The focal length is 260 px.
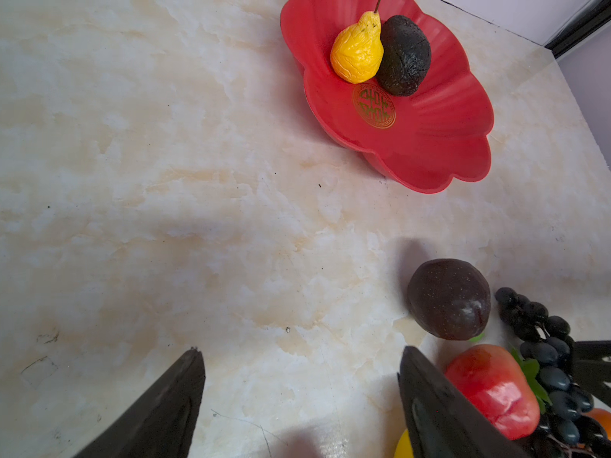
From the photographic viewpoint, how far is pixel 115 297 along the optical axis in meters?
0.16

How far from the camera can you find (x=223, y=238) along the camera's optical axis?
19.3cm

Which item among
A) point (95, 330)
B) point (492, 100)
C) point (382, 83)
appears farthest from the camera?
point (492, 100)

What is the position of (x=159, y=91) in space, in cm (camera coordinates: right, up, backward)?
(-12.1, 10.6, -20.4)

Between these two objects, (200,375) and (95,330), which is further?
(95,330)

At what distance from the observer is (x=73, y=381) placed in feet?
0.46

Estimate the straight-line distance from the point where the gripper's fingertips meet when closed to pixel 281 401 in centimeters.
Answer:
10.5

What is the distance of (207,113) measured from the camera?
216 mm

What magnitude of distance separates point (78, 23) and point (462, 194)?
40.8cm

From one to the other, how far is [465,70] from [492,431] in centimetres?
36.4

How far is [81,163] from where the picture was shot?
0.555 feet

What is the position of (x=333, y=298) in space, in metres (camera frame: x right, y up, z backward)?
(0.023, -0.054, -0.215)

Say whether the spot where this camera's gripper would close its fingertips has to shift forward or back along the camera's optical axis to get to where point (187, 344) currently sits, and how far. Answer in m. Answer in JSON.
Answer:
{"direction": "forward", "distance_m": 0.070}

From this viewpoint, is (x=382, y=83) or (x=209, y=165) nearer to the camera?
(x=209, y=165)

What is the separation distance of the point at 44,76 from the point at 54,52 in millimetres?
22

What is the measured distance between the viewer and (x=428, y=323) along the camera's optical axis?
0.688 ft

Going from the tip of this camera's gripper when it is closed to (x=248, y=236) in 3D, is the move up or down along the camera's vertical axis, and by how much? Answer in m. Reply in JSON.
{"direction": "up", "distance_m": 0.042}

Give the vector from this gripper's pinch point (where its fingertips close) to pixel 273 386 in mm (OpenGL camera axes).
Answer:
(-20, -54, -83)

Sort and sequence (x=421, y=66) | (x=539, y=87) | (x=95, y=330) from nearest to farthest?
(x=95, y=330)
(x=421, y=66)
(x=539, y=87)

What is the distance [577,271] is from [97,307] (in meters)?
0.54

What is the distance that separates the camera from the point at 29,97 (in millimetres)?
167

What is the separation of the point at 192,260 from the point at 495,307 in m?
0.31

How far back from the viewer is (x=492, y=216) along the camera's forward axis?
0.33 metres

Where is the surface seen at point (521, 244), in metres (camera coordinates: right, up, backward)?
(0.273, -0.018, -0.335)

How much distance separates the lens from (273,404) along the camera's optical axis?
177 mm

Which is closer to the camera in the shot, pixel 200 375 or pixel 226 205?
pixel 200 375

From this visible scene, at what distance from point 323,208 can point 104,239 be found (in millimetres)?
165
